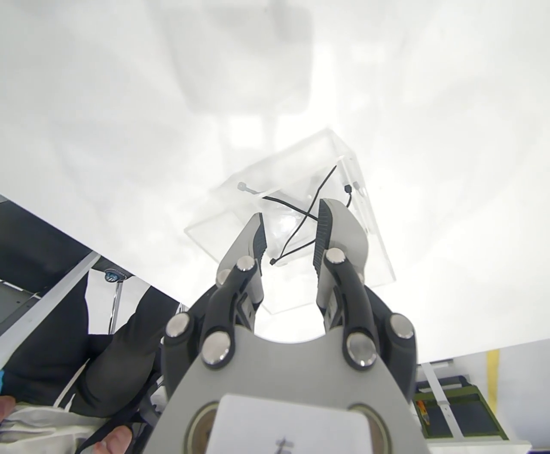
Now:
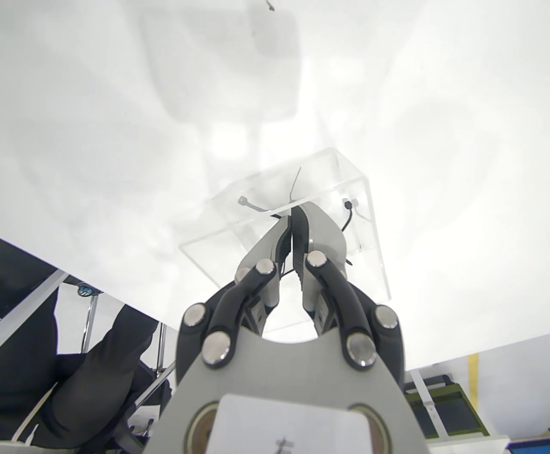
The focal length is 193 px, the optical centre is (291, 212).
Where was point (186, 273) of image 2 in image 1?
[199, 256]
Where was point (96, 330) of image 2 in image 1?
[121, 314]
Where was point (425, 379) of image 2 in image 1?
[440, 379]
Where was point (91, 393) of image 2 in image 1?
[117, 371]
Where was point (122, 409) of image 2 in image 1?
[145, 387]
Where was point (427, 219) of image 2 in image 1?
[435, 206]
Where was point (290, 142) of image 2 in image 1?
[293, 127]
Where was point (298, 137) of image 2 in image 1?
[302, 122]
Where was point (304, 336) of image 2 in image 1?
[311, 322]
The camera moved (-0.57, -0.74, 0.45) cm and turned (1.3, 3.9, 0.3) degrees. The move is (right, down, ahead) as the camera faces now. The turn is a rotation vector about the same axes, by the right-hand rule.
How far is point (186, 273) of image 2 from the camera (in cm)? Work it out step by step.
Same point in image 1: (199, 256)
Lens distortion: small
Corrected for the turn = (199, 256) rotated by (-1.3, -3.9, -0.3) degrees = (182, 263)
Parallax in y = 263 − 273 = -10 px
Pixels from centre = 263 − 212 = 51 px
Depth = (focal length × move down − pixels from centre × move ahead) ÷ parallax = (193 × (-0.74) − 51 × 0.45) ÷ (-10) = (-142.82 − 22.95) ÷ (-10) = -165.77 ÷ (-10) = 16.6 cm
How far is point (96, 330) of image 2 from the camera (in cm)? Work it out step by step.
Same point in image 1: (121, 314)
Lens distortion: small
Corrected for the turn = (121, 314) rotated by (-1.3, -3.9, -0.3) degrees = (94, 328)
Parallax in x = 94 − 96 = -2 px, too small to triangulate
Depth ≈ 131.9 cm
